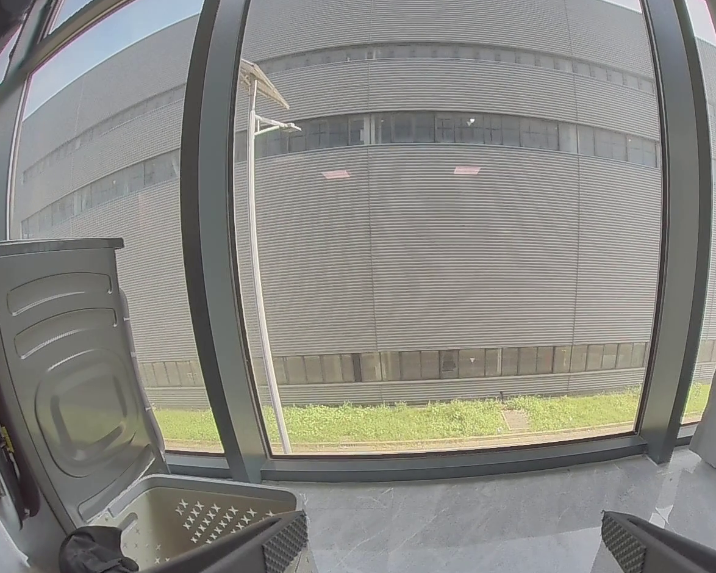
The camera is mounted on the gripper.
[request] What's the depth to the basket at column 213, row 521?
[reply] 19.8 inches
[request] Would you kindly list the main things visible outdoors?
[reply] A building, a lamp post, grass and sky.
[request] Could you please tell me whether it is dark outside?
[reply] No, it is bright daylight outside.
[request] From this vantage point, how far off is the surface at column 452, row 479?
[reply] 34.6 inches
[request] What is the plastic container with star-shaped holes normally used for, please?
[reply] It is normally used for holding or carrying laundry.
